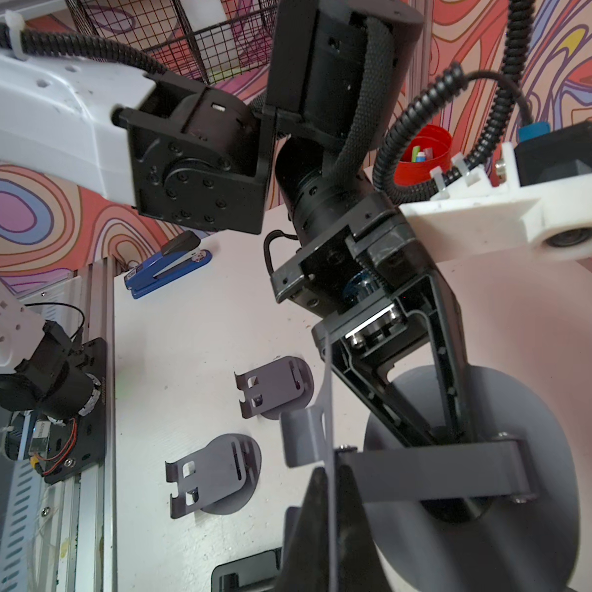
Q: I'd like to know the vertical offset, gripper frame, from my fingers' line to the round plate at (508, 551).
A: The round plate at (508, 551) is 1.6 inches down.
Q: Is the target, the round plate at (508, 551), left or right of where the fingers are?
A: The round plate at (508, 551)? right.
Q: What's the approach-axis offset to the round plate at (508, 551) from the fingertips?
A: Still 0.2 inches.
